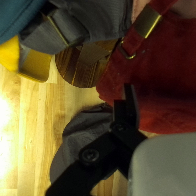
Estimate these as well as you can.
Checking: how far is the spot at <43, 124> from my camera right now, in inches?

Roughly 21.1 inches.

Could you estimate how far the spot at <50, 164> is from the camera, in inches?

Roughly 21.7 inches.

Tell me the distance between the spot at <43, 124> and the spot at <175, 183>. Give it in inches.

Roughly 20.0 inches.

